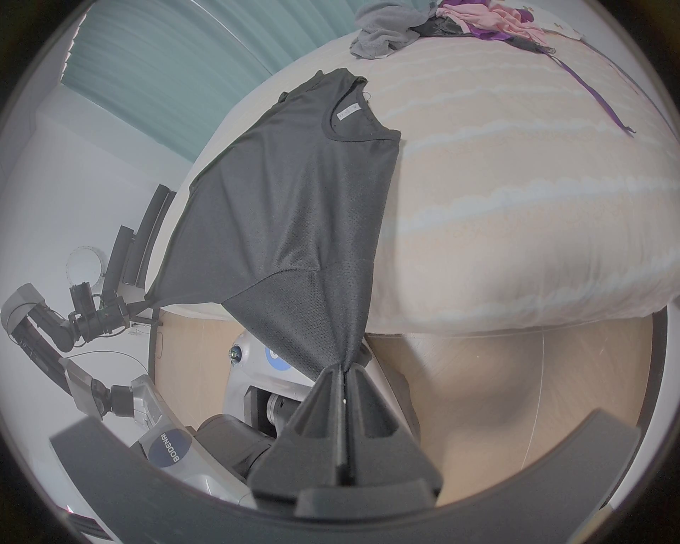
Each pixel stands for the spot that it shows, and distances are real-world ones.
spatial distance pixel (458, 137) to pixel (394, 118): 7.8cm.
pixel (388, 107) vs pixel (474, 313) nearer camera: Pixel (474, 313).
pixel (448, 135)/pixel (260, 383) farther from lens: Pixel (260, 383).
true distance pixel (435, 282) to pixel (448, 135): 13.5cm.
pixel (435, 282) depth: 11.2cm.
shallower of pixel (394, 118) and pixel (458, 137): Pixel (458, 137).
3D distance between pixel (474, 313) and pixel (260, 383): 43.8cm.
